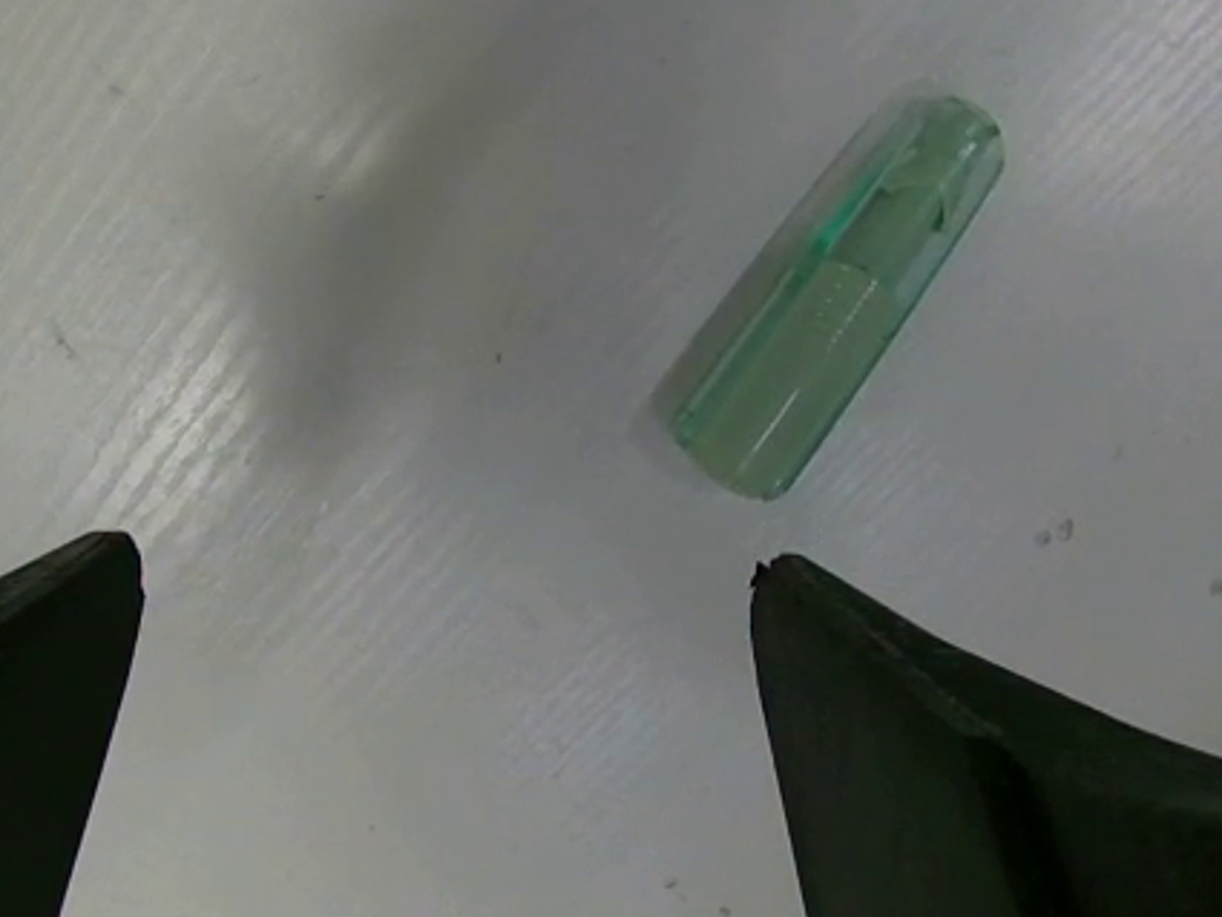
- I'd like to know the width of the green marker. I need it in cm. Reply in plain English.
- It's about 3.0cm across.
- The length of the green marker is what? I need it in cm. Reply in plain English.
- It's 8.4cm long.
